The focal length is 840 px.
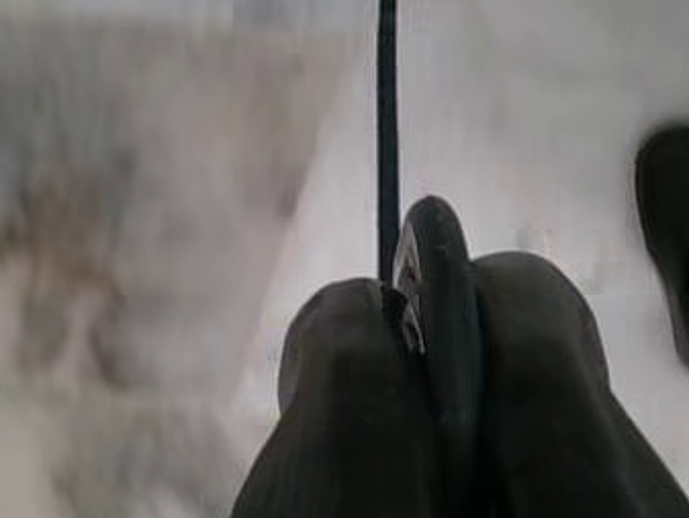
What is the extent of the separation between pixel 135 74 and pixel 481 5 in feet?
0.927

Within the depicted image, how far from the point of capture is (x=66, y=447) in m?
0.765

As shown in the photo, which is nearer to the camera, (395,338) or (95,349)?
(395,338)

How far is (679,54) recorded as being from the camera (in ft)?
1.946

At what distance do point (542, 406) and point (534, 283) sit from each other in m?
0.019

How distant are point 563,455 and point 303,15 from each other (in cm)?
61.8

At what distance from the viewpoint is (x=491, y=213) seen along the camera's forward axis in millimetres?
644

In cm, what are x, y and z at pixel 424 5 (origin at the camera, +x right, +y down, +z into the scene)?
(6.0, -19.2, 62.2)

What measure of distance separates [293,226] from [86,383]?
244 millimetres

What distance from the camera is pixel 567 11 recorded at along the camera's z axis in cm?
60.2

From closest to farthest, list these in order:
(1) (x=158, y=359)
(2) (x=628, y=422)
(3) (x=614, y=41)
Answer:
(2) (x=628, y=422) < (3) (x=614, y=41) < (1) (x=158, y=359)

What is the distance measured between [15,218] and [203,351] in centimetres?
20.1

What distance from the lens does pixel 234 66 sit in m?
0.661

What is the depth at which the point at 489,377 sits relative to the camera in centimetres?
6.9

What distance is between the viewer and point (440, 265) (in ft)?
0.264

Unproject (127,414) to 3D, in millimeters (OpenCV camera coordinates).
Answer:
(-193, 138, 744)

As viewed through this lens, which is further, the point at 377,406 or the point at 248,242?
the point at 248,242

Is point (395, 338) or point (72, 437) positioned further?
point (72, 437)

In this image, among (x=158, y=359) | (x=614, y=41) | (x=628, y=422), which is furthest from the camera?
(x=158, y=359)

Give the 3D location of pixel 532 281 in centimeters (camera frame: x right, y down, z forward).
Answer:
(1.9, 0.2, 8.2)

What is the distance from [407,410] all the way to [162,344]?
677 millimetres

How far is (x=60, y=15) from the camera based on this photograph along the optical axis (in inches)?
26.84

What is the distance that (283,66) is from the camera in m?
0.653
